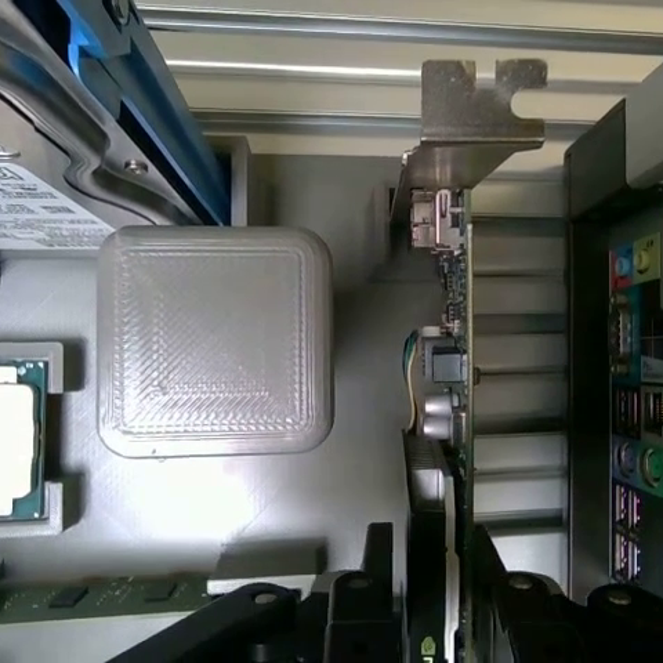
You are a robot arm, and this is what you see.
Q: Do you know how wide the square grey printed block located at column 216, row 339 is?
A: 2.8 cm
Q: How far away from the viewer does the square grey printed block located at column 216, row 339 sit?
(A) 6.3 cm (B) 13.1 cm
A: (A) 6.3 cm
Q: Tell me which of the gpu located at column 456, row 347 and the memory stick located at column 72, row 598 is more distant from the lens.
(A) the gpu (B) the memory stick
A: (B) the memory stick
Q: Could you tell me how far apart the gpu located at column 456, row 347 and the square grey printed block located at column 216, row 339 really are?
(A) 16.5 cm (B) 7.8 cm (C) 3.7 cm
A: (B) 7.8 cm
